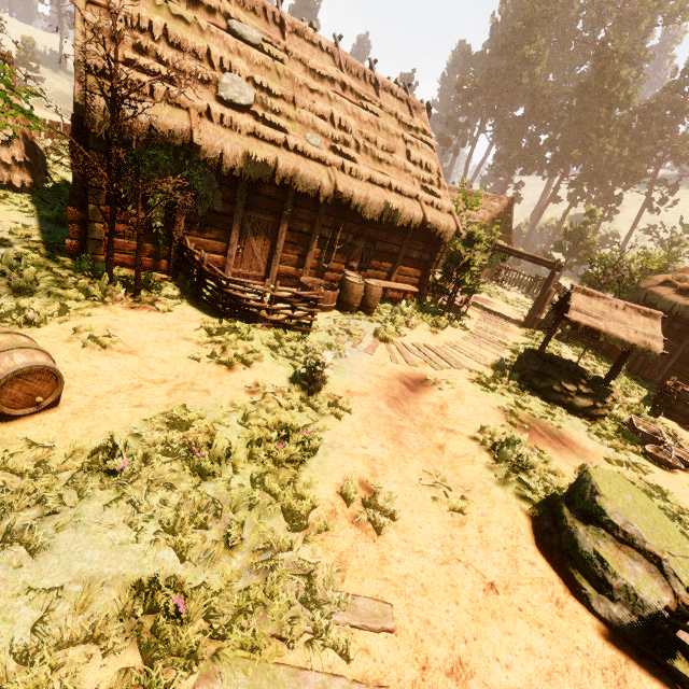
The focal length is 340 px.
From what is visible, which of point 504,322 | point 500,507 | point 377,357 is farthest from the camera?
point 504,322

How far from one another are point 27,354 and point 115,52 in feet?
17.8

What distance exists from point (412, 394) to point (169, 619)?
565 cm

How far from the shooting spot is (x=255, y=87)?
31.2ft

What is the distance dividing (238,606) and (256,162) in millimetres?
9178

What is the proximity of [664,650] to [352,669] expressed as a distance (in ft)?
10.9

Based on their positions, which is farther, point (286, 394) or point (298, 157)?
point (298, 157)

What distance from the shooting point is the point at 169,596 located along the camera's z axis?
8.41 ft

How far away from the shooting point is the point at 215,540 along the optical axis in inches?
126

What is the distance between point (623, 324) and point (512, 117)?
58.9 metres

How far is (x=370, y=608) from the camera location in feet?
10.4

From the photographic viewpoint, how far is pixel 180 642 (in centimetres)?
247

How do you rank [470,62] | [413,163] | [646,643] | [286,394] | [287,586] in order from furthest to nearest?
1. [470,62]
2. [413,163]
3. [286,394]
4. [646,643]
5. [287,586]

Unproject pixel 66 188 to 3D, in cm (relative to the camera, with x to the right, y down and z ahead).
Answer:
(-1108, -619, 1371)

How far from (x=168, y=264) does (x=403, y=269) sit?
8.65m

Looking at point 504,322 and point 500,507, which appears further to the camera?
point 504,322

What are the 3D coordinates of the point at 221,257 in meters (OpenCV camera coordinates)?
(-3.52, -2.47, 9.84)

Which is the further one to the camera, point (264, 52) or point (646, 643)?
point (264, 52)

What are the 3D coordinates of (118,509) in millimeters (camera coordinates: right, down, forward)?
(-2097, 1536, 3203)

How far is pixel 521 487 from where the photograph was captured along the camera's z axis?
5262 millimetres

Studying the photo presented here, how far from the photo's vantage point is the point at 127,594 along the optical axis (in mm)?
2598

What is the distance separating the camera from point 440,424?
6523 millimetres

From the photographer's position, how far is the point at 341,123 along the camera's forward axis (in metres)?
11.2
